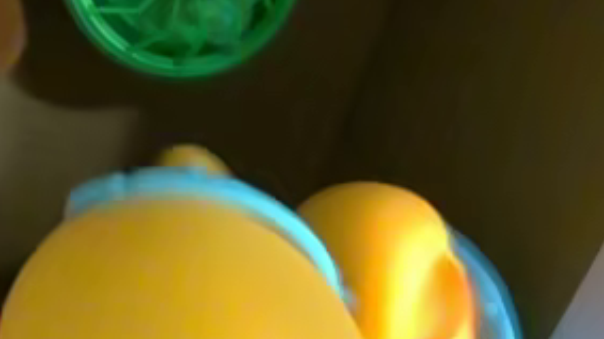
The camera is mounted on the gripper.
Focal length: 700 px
Check which of the point at column 523, row 97 and the point at column 348, row 75 is farther from the camera.
the point at column 348, row 75
Which sits further from the lens, the point at column 28, row 26 or the point at column 319, row 141?
the point at column 319, row 141
Check if the point at column 159, row 24 is closer to camera than the point at column 126, row 73.
yes
